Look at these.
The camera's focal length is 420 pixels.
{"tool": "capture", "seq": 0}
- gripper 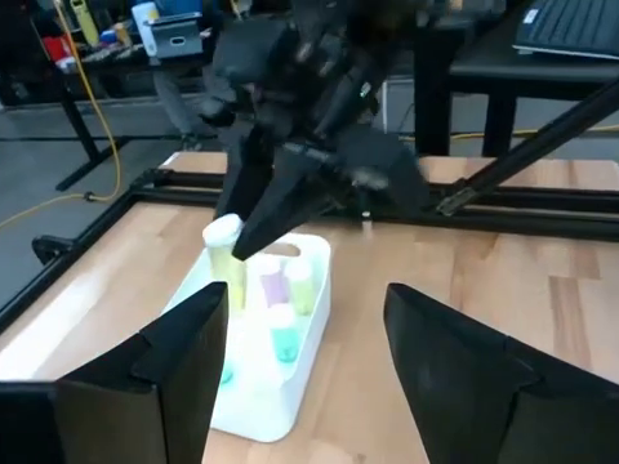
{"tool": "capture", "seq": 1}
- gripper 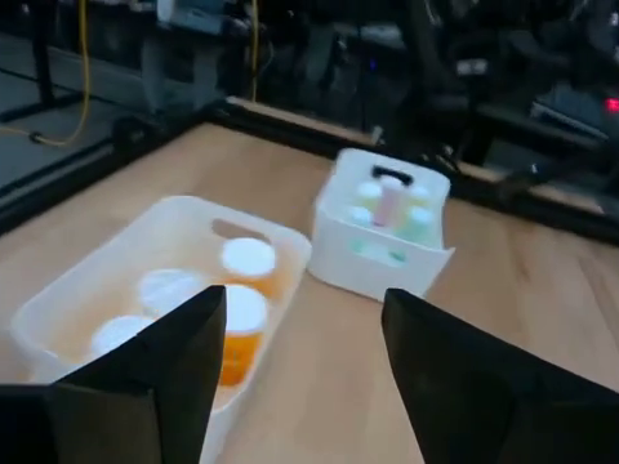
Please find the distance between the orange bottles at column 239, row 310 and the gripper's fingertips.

Approximately 7.6 in.

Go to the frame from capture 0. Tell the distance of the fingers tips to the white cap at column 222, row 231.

Approximately 6.9 in.

